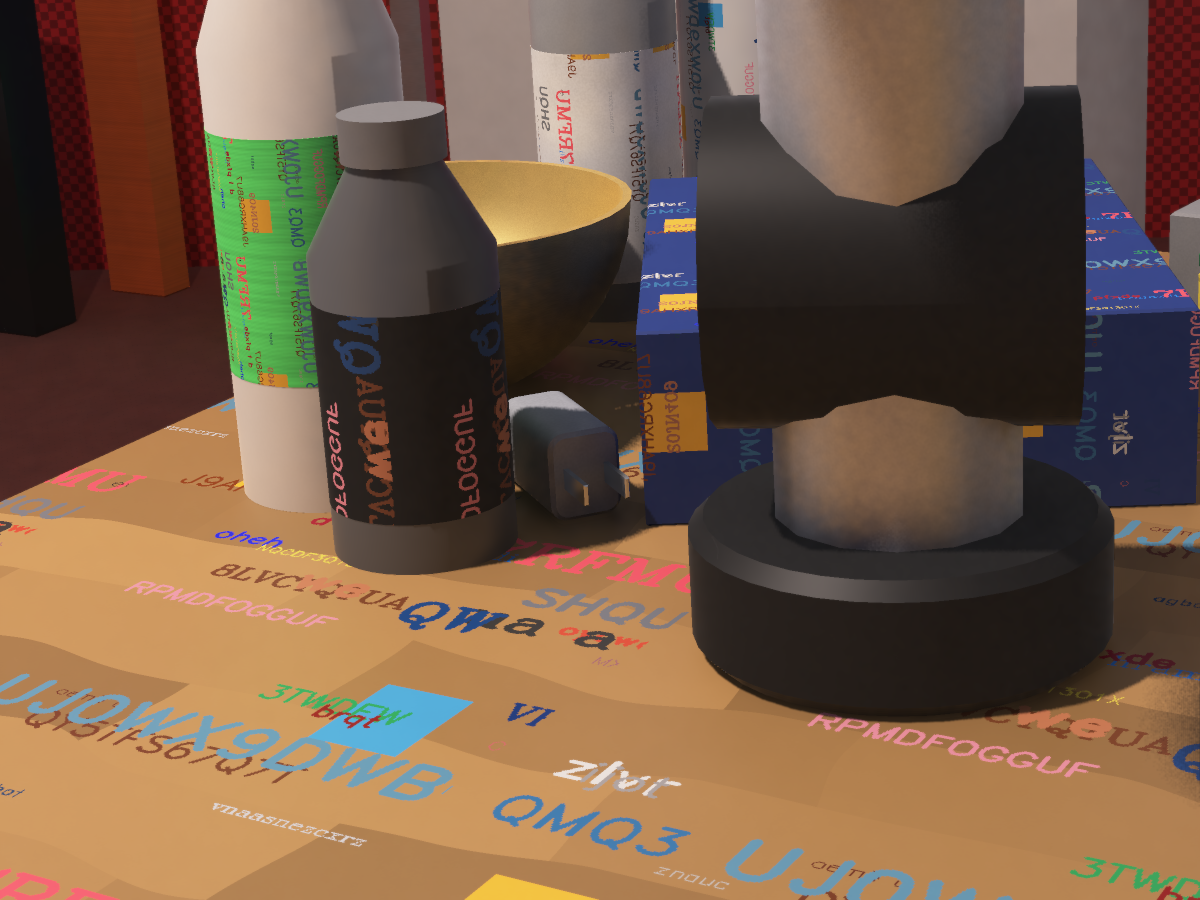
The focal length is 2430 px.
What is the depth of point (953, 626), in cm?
56.8
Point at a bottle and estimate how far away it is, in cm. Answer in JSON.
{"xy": [410, 353], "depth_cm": 66.4}
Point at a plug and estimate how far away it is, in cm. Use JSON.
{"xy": [565, 456], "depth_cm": 71.2}
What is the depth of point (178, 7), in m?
4.21
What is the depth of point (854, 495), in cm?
58.4
